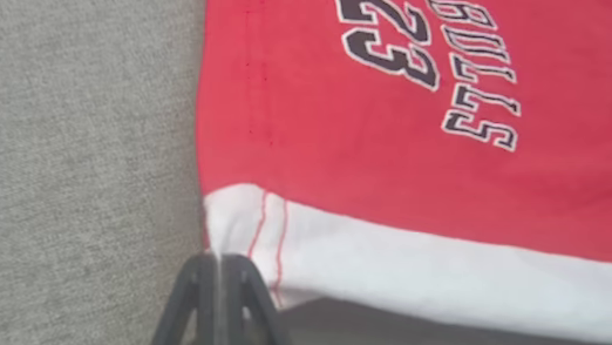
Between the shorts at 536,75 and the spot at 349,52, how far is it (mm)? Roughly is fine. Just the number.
62
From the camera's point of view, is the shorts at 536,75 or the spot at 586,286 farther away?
shorts at 536,75
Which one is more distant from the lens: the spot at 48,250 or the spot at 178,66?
spot at 178,66
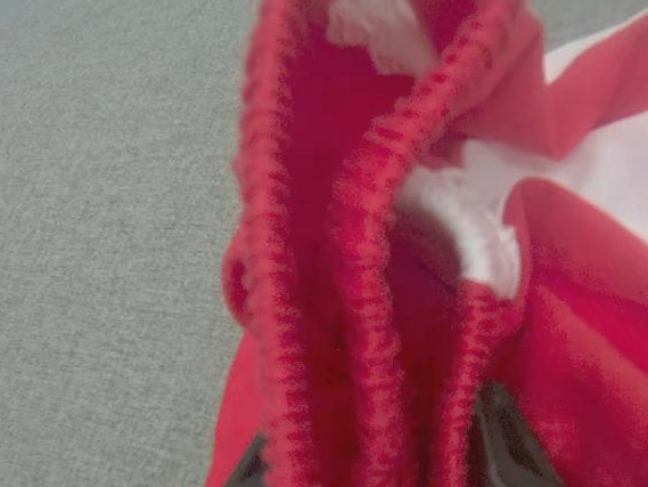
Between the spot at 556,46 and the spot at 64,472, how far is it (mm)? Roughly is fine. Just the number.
161
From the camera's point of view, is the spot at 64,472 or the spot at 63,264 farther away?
spot at 63,264
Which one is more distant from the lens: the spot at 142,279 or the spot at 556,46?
spot at 142,279
